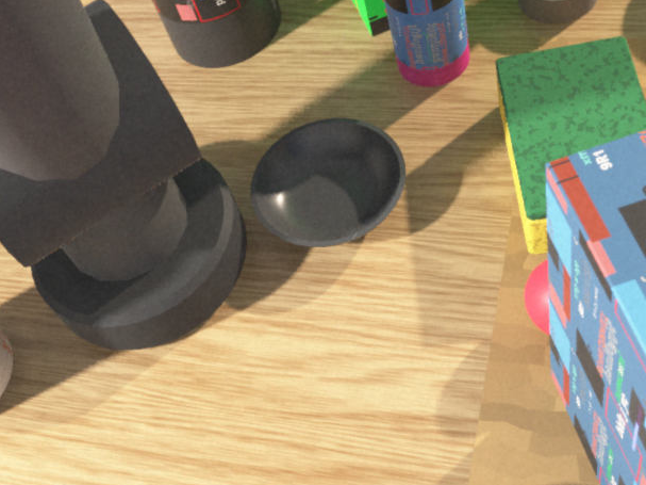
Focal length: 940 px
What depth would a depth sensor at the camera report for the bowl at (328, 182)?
21.0 inches.

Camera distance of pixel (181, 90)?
23.8 inches.

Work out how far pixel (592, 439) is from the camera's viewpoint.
15.8 inches.

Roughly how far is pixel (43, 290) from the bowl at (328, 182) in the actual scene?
6.6 inches.

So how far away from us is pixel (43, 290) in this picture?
19.6 inches.

